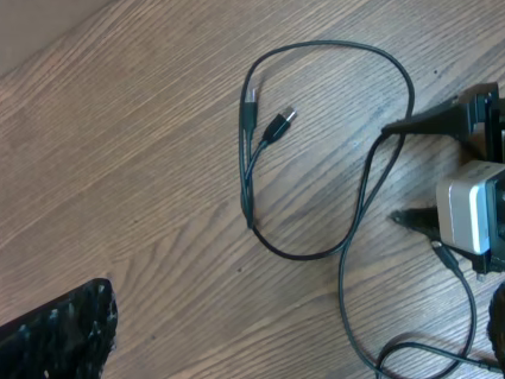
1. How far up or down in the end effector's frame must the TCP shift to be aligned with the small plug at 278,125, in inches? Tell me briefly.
Go 2.3in down.
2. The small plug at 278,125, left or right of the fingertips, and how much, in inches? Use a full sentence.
Compared with the fingertips, the small plug at 278,125 sits off to the side by 1.1in left.
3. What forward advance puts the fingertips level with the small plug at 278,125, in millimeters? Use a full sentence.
In the pointing direction, the distance still to close between the jaws and the small plug at 278,125 is 284mm.
